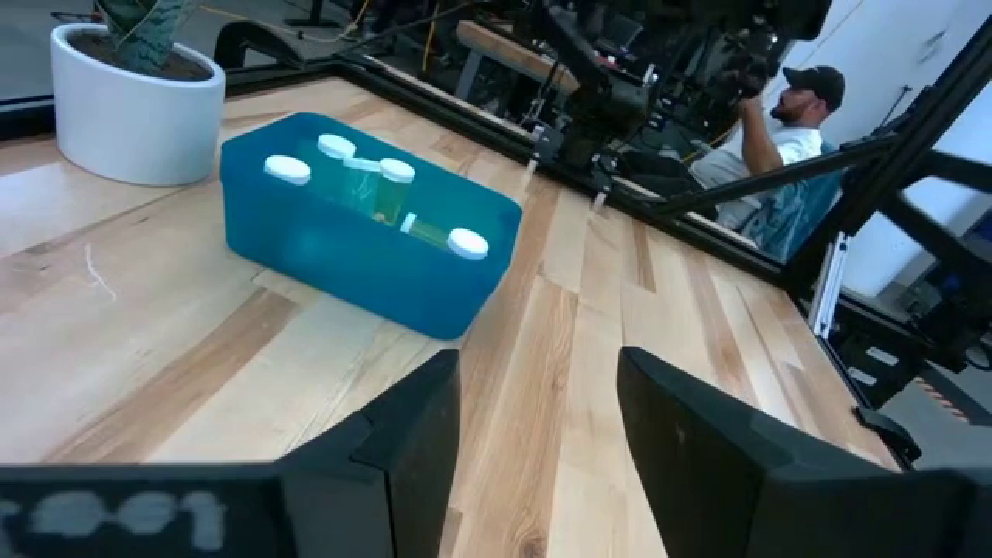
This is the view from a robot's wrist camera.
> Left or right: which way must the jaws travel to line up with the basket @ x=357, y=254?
left
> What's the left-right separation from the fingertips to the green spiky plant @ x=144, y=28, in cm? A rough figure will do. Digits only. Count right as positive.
-23
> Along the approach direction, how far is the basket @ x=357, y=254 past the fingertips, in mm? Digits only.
202
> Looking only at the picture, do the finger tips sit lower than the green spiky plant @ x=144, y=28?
yes
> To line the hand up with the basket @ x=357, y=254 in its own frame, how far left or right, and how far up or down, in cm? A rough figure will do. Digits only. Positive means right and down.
-10, 3
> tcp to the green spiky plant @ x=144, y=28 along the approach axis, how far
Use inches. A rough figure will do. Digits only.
10
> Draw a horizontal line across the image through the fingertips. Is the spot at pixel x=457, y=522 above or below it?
below
